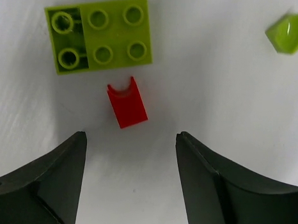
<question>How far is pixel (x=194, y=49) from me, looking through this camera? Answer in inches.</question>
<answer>5.6 in</answer>
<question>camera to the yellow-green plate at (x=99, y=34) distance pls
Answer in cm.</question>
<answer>11.4 cm</answer>
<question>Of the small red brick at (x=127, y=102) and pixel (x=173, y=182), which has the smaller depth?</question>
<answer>the small red brick at (x=127, y=102)</answer>
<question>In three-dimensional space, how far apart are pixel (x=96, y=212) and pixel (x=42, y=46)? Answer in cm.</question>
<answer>11.0 cm</answer>
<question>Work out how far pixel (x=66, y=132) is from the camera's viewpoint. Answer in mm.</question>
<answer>147 mm</answer>
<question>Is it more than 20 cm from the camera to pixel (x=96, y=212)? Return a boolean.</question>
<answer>false</answer>
